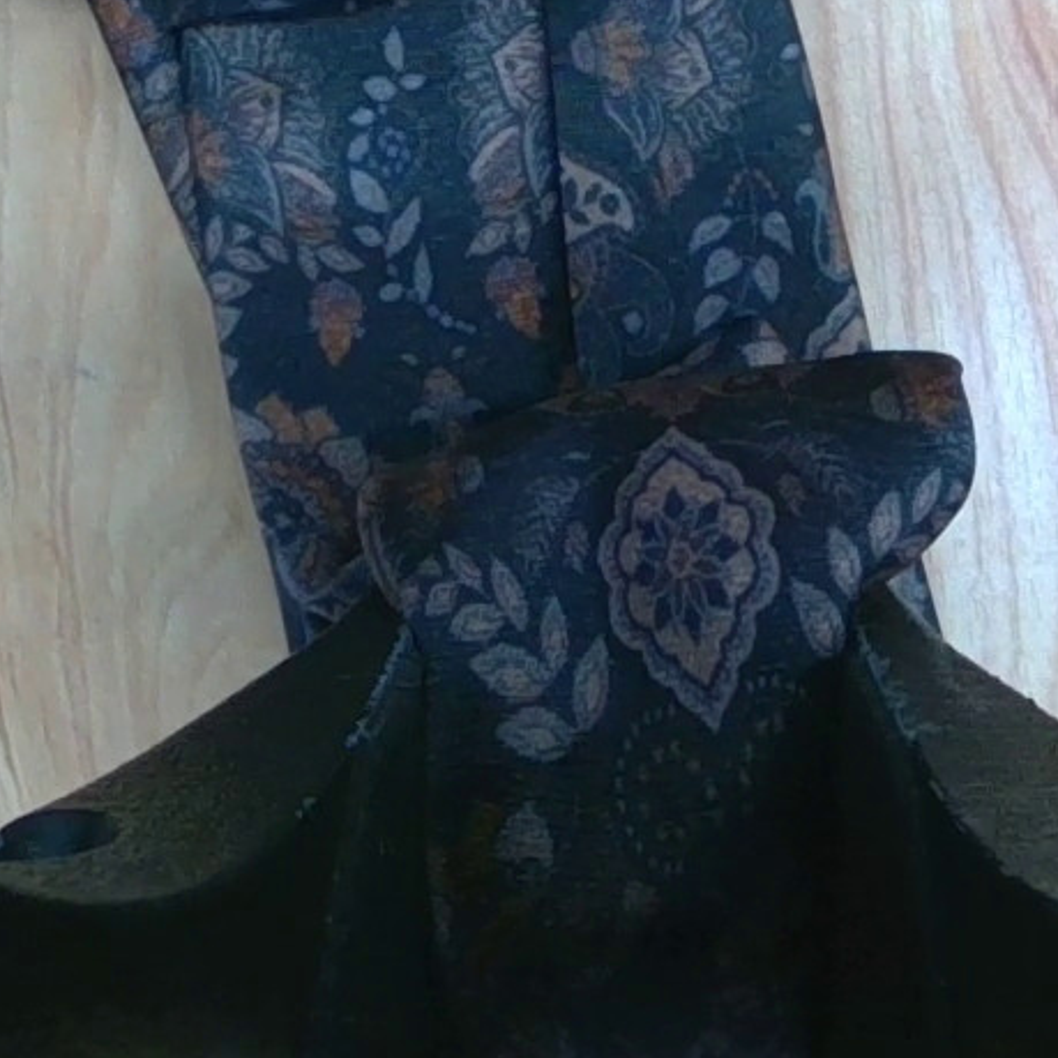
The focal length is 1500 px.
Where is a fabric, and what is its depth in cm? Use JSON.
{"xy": [469, 77], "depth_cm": 13.9}
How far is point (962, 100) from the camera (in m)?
0.149
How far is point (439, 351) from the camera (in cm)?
14.5
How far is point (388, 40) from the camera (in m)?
0.139
